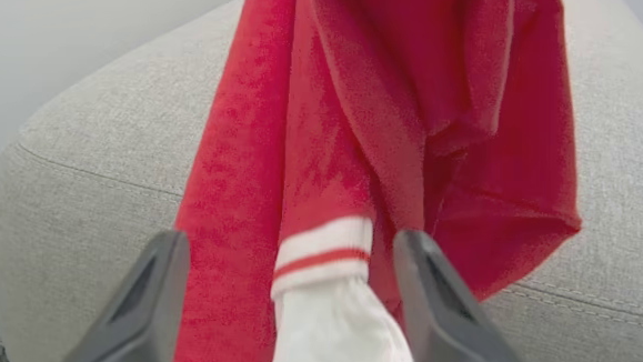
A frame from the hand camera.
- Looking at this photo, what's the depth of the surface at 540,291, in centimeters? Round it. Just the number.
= 27
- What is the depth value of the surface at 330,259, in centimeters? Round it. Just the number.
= 13
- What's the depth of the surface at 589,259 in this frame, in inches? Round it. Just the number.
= 11
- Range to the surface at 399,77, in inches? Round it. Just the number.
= 5
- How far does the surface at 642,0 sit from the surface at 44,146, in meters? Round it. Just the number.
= 1.28
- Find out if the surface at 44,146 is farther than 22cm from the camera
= Yes
